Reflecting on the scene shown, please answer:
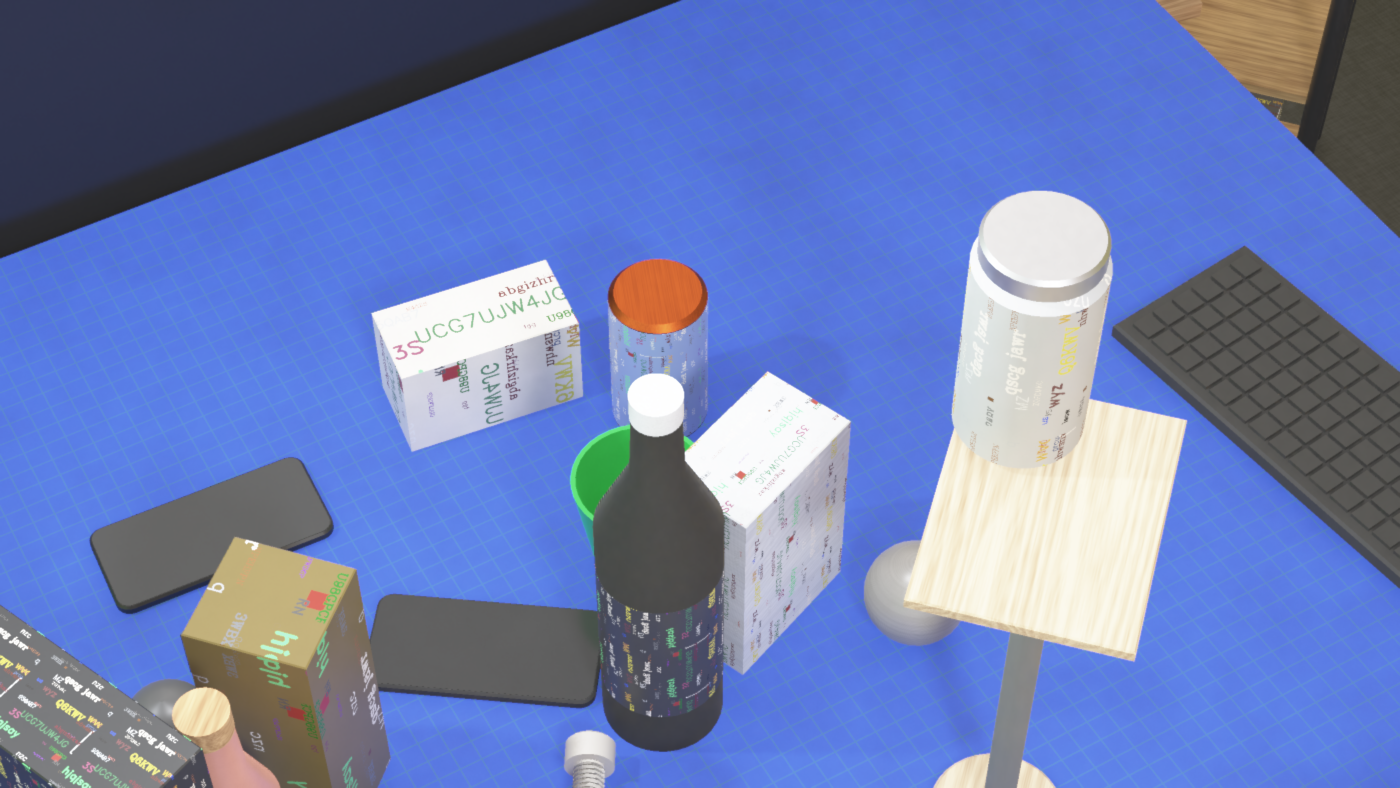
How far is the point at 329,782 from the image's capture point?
145.2 centimetres

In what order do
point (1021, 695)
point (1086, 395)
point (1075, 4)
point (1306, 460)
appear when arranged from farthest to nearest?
point (1075, 4) > point (1306, 460) > point (1021, 695) > point (1086, 395)

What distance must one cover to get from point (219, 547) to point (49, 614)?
0.116 metres

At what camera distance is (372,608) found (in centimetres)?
163.2

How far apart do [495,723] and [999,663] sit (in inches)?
12.69

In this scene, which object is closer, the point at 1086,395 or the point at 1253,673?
the point at 1086,395

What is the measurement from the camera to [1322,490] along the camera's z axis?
167.4 cm

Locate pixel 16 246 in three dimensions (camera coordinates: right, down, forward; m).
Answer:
(-0.504, -0.109, 1.855)

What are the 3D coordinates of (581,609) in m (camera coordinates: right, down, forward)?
(-0.076, 0.139, 1.622)

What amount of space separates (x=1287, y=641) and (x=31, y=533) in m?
0.826

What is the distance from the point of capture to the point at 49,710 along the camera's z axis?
1.223 metres

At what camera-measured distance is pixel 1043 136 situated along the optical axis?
191.1cm

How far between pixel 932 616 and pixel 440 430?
36.9 centimetres

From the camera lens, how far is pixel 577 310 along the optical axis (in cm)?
179.8

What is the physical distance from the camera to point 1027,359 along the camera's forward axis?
1236mm

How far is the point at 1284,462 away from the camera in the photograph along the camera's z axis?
1691 mm

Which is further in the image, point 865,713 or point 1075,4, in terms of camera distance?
point 1075,4

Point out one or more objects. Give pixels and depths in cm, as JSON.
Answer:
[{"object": "can", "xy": [659, 334], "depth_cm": 162.8}, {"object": "box", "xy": [292, 665], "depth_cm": 136.3}]
